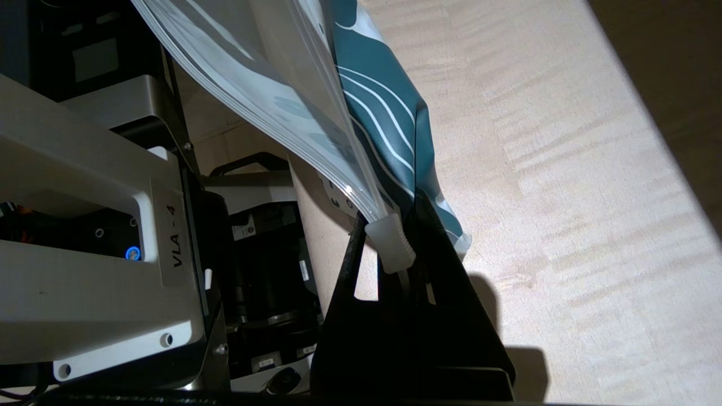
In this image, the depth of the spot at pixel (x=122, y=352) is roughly 12.2 inches.
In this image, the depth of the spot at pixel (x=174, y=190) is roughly 13.7 inches.
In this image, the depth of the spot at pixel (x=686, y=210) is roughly 7.1 inches.
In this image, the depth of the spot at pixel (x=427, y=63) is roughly 9.1 inches.
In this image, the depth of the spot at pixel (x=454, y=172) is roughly 8.2 inches.
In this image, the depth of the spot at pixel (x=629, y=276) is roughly 7.0 inches.
